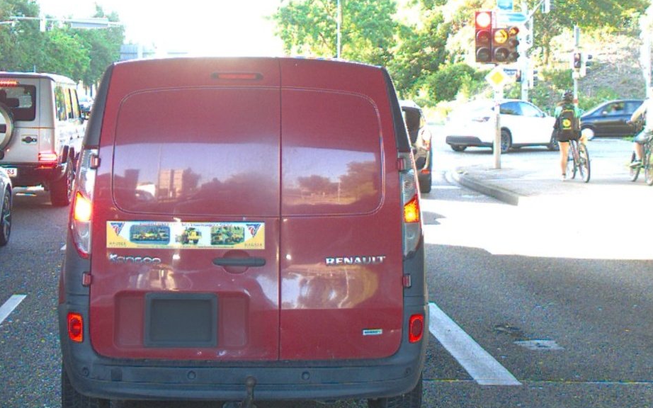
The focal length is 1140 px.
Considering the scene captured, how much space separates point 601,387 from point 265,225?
8.73 ft

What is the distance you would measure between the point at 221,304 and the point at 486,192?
16820 mm

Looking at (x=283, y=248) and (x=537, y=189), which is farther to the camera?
(x=537, y=189)

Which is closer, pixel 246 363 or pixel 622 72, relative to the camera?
pixel 246 363

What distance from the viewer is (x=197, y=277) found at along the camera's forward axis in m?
5.03

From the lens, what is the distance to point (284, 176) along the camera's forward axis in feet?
16.6

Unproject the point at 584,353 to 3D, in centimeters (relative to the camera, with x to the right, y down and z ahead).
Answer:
(167, 92, 765)

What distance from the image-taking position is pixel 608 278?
433 inches

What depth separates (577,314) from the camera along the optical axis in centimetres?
909

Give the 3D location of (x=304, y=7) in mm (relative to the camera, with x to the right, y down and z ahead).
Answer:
(-1390, -11997, 72766)

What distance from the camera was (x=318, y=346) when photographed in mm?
5129

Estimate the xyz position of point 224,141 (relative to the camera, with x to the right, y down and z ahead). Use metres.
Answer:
(-0.45, -0.26, 5.05)

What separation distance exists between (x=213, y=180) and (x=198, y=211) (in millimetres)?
146

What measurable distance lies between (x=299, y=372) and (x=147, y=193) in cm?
100

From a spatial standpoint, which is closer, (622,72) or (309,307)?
(309,307)

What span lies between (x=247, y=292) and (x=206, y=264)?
0.22 m

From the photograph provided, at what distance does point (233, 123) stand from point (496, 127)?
103ft

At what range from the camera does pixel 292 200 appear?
5063 mm

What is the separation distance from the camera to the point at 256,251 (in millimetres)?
5076

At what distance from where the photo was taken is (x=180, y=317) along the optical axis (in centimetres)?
508

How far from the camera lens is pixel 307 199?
16.7ft

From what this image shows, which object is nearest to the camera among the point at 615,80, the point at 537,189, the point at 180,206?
the point at 180,206

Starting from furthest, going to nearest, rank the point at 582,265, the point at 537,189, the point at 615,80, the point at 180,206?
the point at 615,80 → the point at 537,189 → the point at 582,265 → the point at 180,206
